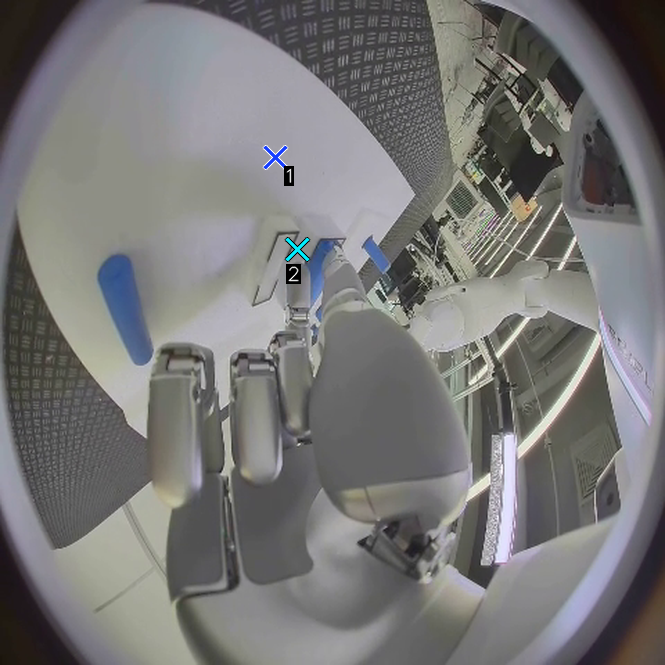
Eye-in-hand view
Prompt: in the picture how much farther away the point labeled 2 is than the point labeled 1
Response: Around 5 cm.

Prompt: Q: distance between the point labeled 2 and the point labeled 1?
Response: Around 6 cm.

